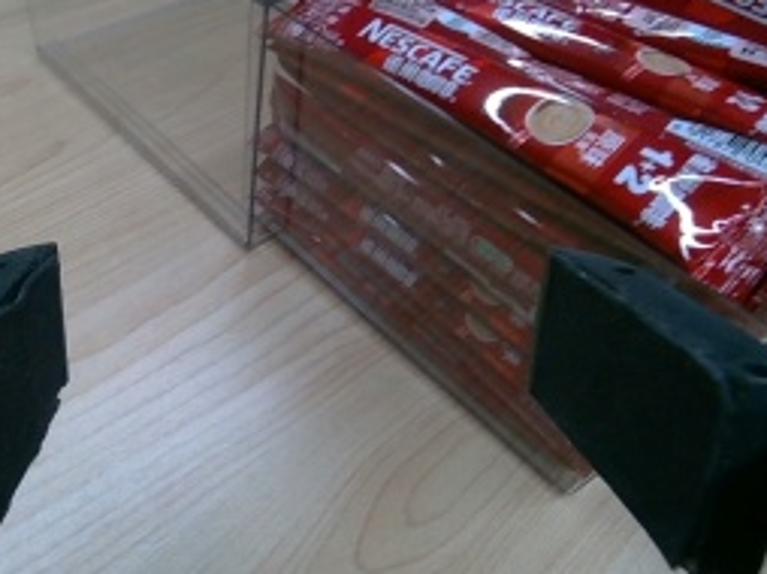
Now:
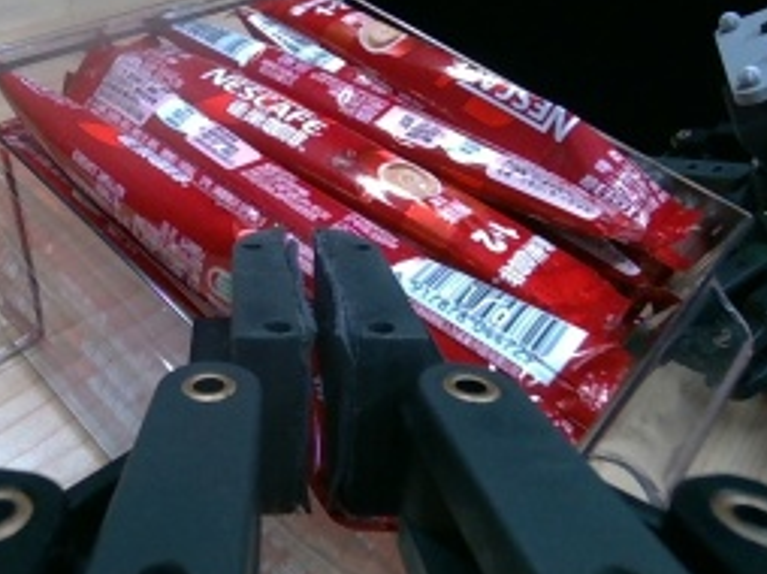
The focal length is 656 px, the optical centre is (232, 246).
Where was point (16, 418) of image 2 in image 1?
[279, 287]
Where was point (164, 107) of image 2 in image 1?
[442, 14]
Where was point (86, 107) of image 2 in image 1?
[370, 17]
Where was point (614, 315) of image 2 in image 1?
out of view
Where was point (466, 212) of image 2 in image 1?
[716, 85]
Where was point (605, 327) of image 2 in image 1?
out of view
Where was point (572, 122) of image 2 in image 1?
out of view
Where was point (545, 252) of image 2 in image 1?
out of view
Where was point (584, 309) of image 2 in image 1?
out of view
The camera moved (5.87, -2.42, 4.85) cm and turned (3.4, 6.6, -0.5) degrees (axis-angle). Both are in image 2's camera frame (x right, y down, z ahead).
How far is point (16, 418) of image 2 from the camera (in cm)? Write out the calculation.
Match in image 1: (279, 287)
Lens distortion: small
Corrected for the turn = (279, 287) rotated by (-3.4, -6.6, 0.5) degrees = (203, 326)
Disparity in x = 203 − 16 = 187 px
Pixels from centre = 203 − 232 = -29 px
Depth = (focal length × move right − pixels from centre × move ahead) / disparity = (656 × 5.87 − (-29) × 4.85) / 187 = (3850.72 − (-140.65)) / 187 = 3991.37 / 187 = 21.3 cm
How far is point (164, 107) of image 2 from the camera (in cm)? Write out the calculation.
Match in image 1: (442, 14)
Lens distortion: small
Corrected for the turn = (442, 14) rotated by (-3.4, -6.6, 0.5) degrees = (360, 64)
Disparity in x = 360 − 164 = 196 px
Pixels from centre = 360 − 232 = 128 px
Depth = (focal length × move right − pixels from centre × move ahead) / disparity = (656 × 5.87 − 128 × 4.85) / 196 = (3850.72 − 620.8) / 196 = 3229.92 / 196 = 16.5 cm
